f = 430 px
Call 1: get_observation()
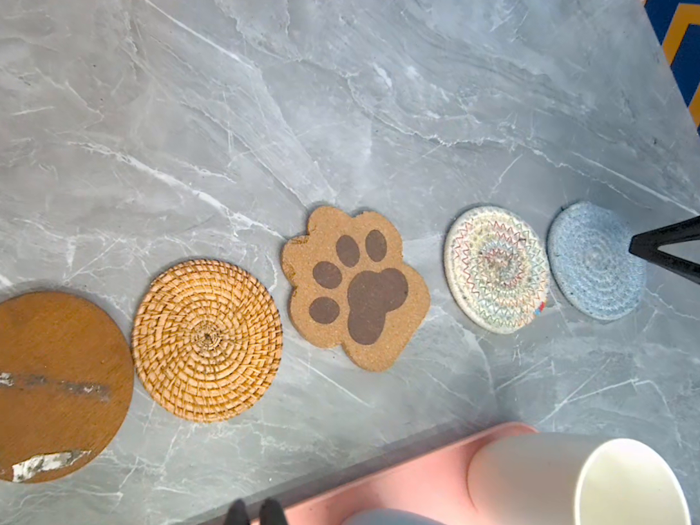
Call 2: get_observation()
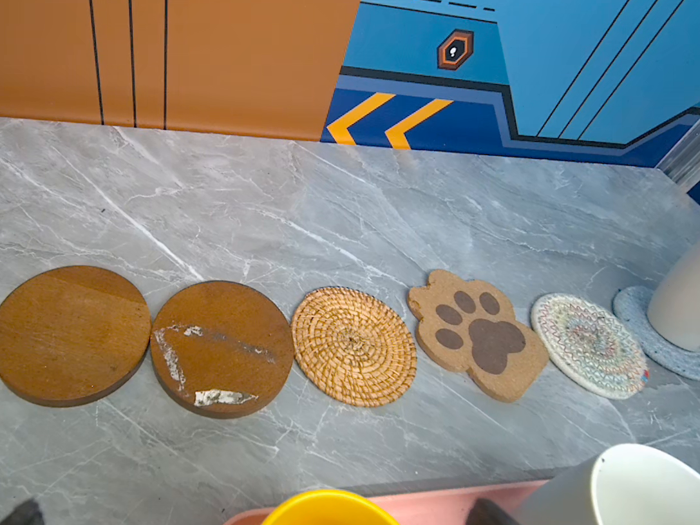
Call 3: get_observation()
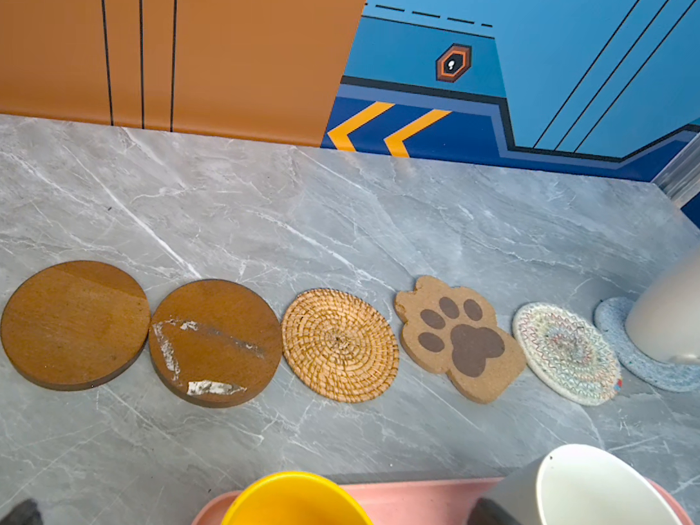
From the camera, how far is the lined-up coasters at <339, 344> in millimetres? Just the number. 382
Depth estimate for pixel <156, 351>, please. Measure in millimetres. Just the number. 307
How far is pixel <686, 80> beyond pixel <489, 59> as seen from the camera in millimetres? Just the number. 116
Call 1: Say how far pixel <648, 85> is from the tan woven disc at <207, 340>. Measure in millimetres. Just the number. 563
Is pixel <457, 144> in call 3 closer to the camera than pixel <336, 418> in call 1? no
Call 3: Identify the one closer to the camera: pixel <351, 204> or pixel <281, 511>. pixel <281, 511>
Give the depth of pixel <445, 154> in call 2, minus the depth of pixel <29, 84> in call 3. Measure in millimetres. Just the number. 194
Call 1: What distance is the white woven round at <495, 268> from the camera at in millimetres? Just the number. 412
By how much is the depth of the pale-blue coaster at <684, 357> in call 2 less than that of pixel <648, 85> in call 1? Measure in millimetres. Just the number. 90
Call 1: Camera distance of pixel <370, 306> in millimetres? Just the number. 349
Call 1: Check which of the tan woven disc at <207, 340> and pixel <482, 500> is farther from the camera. pixel <482, 500>
